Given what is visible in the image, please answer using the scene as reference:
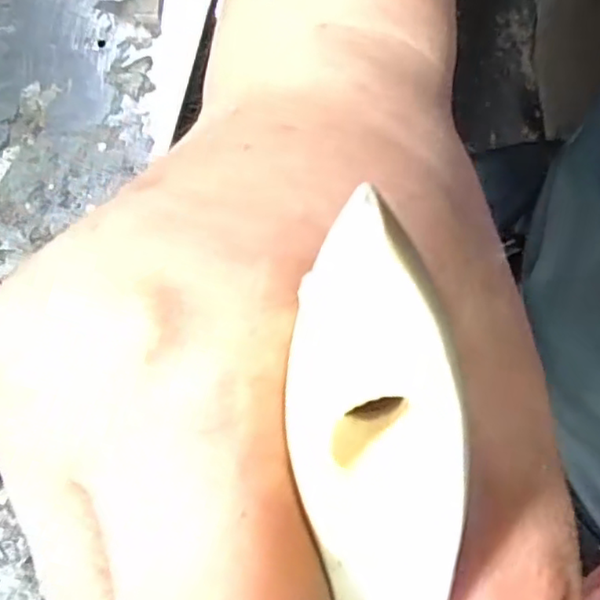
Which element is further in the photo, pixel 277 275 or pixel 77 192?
pixel 77 192

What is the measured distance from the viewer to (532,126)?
3.721 feet

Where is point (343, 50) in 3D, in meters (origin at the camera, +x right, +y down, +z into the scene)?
(0.008, -0.046, 0.114)

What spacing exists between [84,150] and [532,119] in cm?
97.5

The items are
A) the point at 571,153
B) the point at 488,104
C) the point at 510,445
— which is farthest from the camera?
the point at 488,104

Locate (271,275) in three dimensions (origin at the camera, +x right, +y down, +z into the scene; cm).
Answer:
(-0.3, -0.3, 6.8)

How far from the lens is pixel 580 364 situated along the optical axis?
343mm

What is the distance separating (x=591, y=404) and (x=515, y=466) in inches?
11.30

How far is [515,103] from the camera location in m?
1.146

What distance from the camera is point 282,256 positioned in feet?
0.228

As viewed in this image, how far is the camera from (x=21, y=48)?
0.375m

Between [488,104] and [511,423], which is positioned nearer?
[511,423]

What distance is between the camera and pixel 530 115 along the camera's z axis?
1143 millimetres

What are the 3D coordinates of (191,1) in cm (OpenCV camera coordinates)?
(-6.8, -18.6, 38.4)

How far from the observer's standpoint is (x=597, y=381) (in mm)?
335

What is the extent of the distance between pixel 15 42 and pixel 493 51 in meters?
0.980

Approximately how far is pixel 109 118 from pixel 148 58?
0.045 metres

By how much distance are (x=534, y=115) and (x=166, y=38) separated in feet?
3.036

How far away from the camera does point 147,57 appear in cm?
37.7

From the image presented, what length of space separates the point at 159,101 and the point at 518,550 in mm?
346

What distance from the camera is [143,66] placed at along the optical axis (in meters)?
0.376

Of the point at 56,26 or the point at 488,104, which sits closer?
the point at 56,26

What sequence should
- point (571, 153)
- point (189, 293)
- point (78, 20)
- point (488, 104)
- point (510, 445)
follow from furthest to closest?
point (488, 104), point (78, 20), point (571, 153), point (510, 445), point (189, 293)
